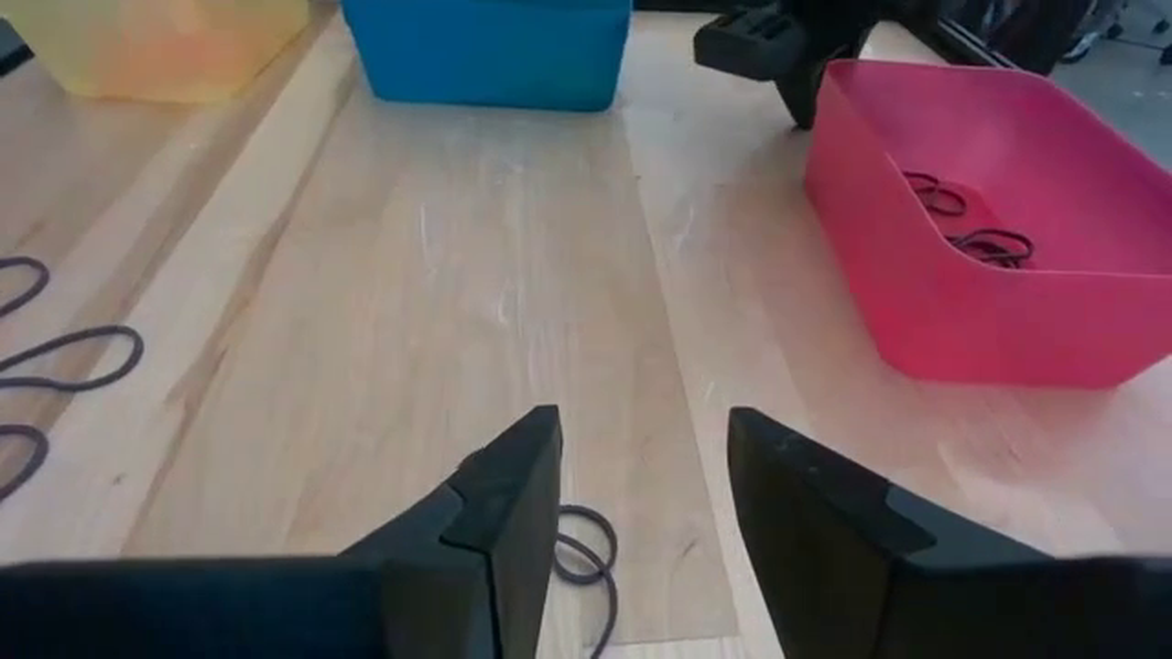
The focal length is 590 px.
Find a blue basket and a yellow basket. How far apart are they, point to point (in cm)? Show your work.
Blue basket: pixel (519, 54), depth ≈ 37.8 cm
Yellow basket: pixel (176, 52), depth ≈ 36.3 cm
Gap across the image ≈ 21.1 cm
Depth gap = 37.8 - 36.3 = 1.5 cm
Distance = sqrt(gap across the image^2 + depth gap^2) = sqrt(21.1^2 + 1.5^2) = 21.2 cm
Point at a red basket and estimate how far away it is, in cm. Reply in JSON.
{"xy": [1059, 323], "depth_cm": 22.3}
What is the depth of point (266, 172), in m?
0.336
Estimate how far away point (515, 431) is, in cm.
9.4
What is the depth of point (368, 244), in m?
0.297
